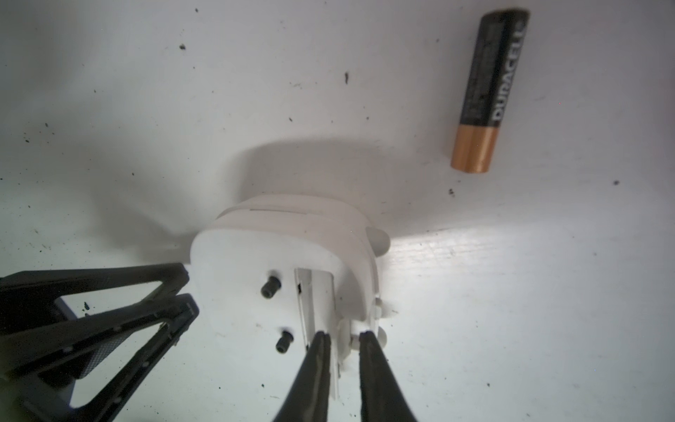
Prompt: Lining up with the black-and-copper battery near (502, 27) — what's the left/right and up/down move for the gripper in mm? A rough figure will do. Write numbers in words.
Response: Right: fifty millimetres, up: one hundred two millimetres

Prompt: Give me the range from the camera to the black-and-copper battery. [mm] A rough figure will do. Write numbers in words.
Response: Seventy-four millimetres

